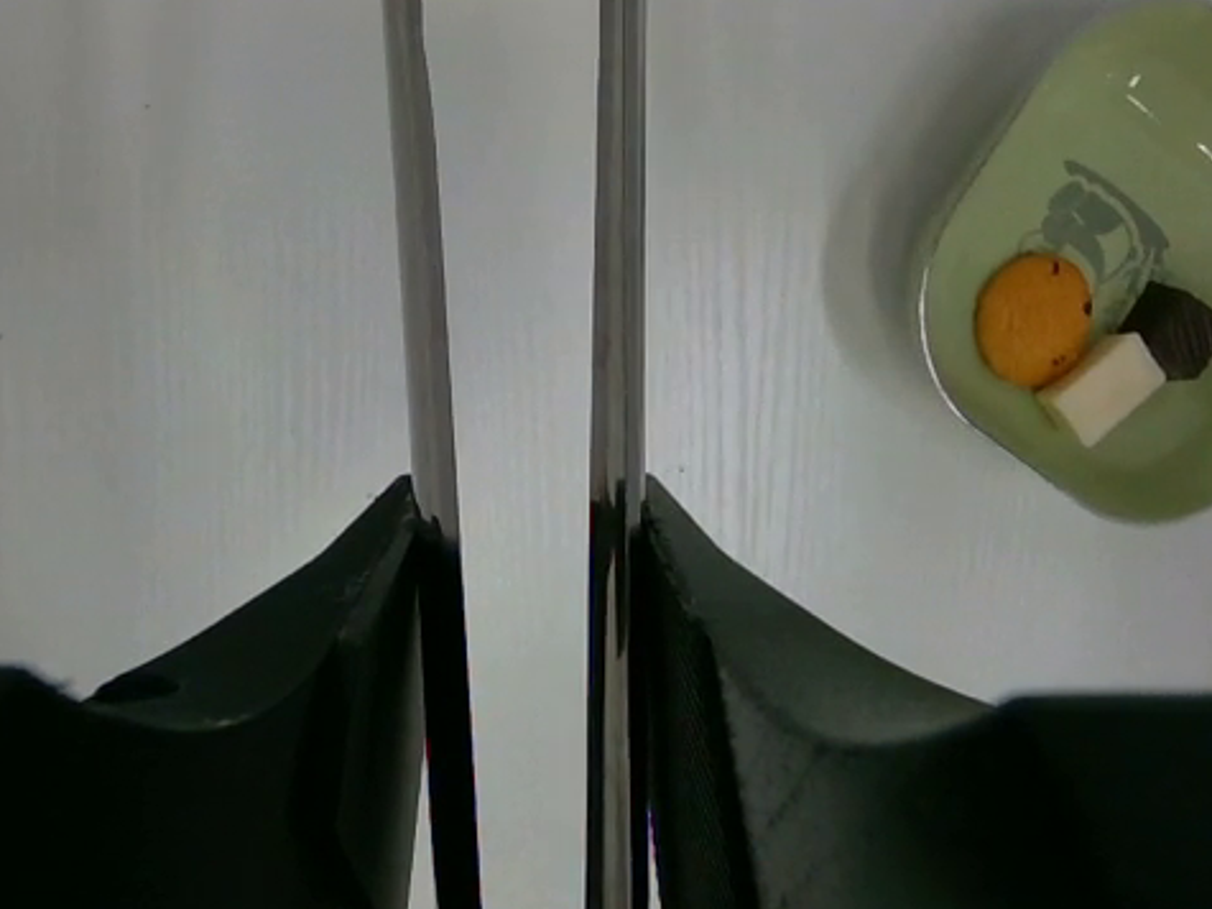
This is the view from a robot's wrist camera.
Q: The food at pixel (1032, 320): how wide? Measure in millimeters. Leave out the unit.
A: 40
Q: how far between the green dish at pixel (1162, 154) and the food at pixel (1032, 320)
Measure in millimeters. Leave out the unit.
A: 70
